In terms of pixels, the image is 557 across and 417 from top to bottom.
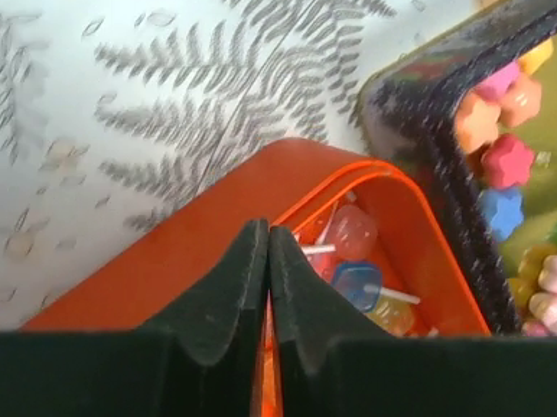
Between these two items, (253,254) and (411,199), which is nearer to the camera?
(253,254)

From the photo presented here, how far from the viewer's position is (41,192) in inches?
7.15

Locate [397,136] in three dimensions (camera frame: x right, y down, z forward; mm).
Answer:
(43, -26, 204)

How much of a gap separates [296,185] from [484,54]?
8.0 cm

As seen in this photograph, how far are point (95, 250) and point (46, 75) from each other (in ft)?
0.20

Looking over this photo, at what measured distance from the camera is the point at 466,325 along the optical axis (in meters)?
0.22

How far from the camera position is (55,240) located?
0.19 m

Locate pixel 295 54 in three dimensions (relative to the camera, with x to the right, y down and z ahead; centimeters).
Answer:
(0.6, -5.7, 20.6)

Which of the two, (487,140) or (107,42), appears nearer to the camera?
(107,42)

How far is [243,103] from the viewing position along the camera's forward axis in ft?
0.66

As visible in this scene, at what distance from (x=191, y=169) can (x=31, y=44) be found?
66mm

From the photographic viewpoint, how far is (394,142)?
8.16 inches

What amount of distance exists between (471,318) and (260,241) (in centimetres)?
11.6

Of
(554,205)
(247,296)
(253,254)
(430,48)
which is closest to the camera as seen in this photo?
(247,296)

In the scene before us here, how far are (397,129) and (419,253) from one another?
1.82 inches

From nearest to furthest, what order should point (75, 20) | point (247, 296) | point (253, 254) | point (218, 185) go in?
point (247, 296), point (253, 254), point (75, 20), point (218, 185)

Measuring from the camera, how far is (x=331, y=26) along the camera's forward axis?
20.9cm

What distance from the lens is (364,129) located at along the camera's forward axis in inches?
8.88

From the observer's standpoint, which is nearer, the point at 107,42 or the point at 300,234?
the point at 107,42

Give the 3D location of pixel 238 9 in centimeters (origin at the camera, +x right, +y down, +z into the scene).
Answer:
(-1.4, -6.9, 19.3)

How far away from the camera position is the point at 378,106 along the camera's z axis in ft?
0.68

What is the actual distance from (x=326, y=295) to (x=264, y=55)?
0.416 feet

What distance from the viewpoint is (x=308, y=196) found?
16.1 centimetres
